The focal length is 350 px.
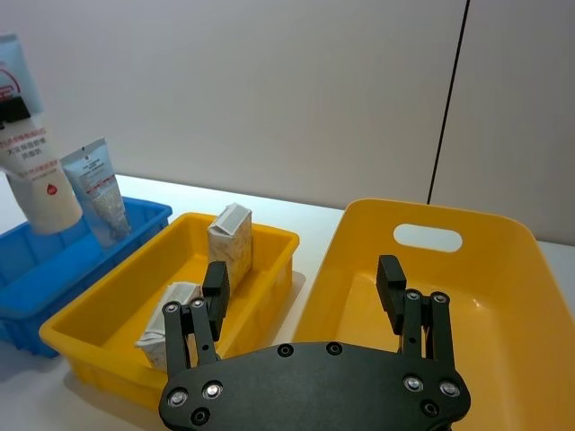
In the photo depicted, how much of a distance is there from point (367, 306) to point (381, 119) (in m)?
0.30

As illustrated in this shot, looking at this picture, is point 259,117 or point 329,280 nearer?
point 329,280

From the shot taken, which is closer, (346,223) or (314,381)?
(314,381)

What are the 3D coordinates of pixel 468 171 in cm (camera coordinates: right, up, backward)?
(28.8, 7.1, -56.4)

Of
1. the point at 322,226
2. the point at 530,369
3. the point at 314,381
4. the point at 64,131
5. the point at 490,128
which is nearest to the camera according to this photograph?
the point at 314,381

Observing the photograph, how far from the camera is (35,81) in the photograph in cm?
73.6

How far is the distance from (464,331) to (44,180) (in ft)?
1.58

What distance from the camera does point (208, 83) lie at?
0.62 metres

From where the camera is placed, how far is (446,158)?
0.56 metres

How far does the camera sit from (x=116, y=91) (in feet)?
2.26

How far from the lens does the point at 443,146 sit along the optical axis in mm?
556

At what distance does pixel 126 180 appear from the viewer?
0.77 meters

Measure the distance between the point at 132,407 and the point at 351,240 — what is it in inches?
11.85

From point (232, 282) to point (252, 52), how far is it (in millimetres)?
371

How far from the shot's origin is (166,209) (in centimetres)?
51.9

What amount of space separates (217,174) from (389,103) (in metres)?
0.36

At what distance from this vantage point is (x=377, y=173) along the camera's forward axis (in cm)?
61.6

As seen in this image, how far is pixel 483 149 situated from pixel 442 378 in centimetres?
52.1

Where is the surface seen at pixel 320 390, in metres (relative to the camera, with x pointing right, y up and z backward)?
(0.009, -0.053, -0.106)

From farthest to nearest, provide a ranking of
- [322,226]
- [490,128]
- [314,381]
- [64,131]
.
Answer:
[64,131], [322,226], [490,128], [314,381]

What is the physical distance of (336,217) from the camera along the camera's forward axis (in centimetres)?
64.1

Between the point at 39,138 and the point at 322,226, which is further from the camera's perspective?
the point at 322,226

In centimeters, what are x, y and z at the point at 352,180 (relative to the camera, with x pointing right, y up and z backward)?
(11.5, 6.4, -63.8)
